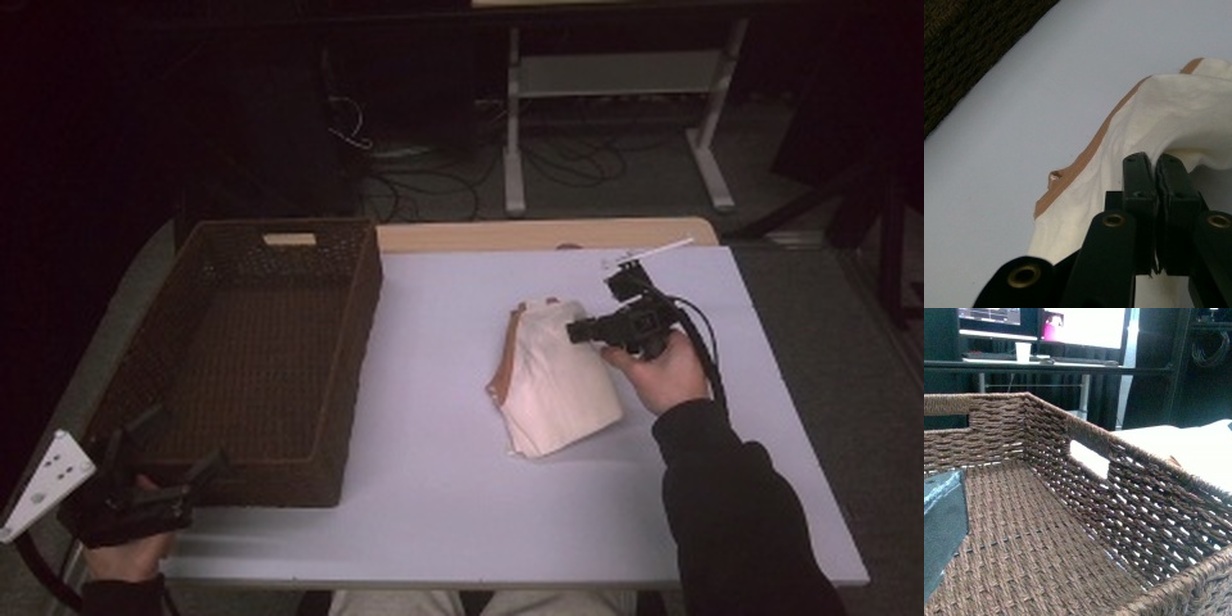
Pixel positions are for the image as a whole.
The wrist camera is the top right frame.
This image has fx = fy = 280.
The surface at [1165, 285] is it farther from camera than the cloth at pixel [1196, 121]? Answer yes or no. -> No
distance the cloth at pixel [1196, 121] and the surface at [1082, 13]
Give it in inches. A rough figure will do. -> 10 in
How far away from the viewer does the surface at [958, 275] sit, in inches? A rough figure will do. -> 10 in
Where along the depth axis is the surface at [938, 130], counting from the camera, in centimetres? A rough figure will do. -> 33 cm
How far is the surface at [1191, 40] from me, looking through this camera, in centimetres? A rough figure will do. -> 24 cm
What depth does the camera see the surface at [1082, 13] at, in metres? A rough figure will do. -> 0.32 m
